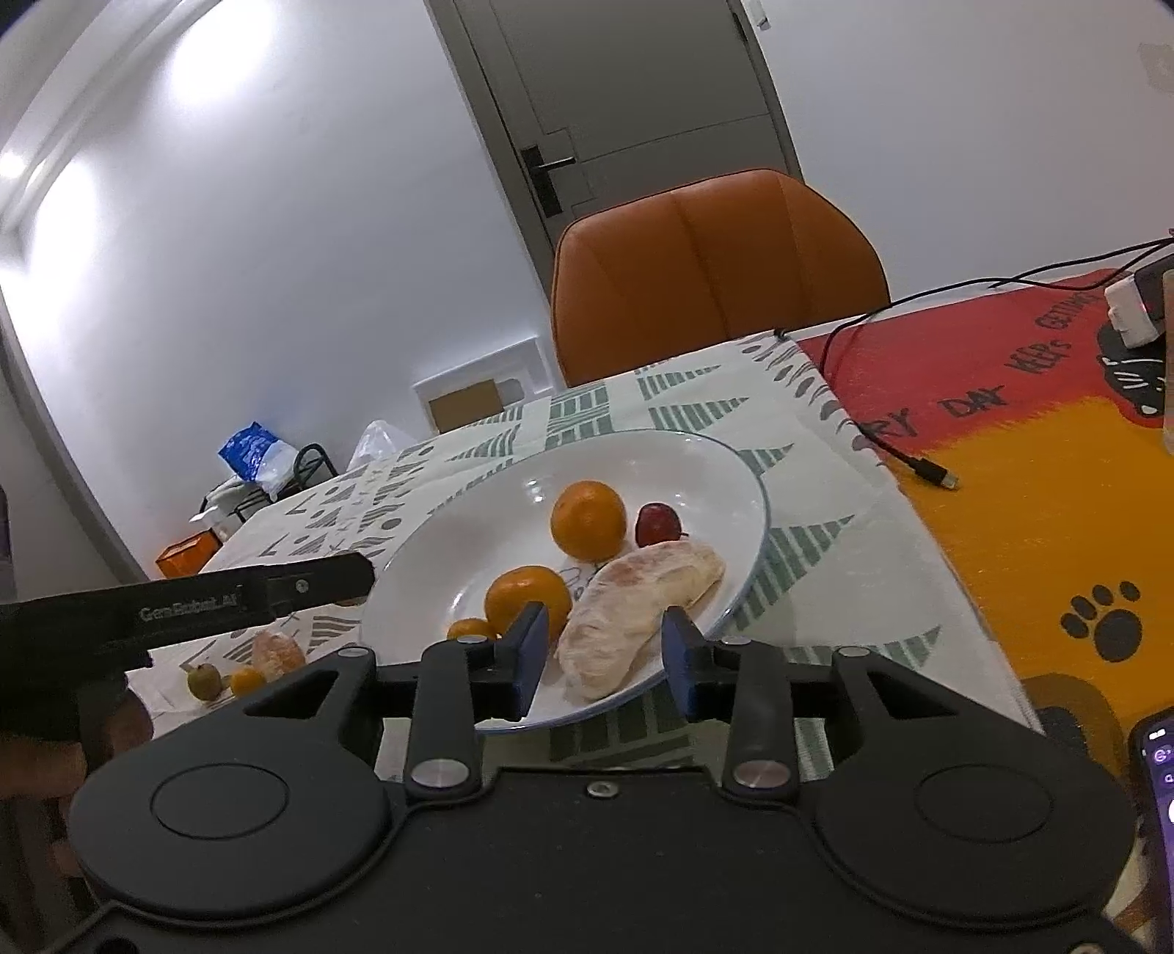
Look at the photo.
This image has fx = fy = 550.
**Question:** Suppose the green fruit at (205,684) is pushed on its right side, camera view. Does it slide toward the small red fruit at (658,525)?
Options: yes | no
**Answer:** no

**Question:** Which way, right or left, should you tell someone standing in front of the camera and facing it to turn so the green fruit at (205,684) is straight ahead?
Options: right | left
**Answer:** right

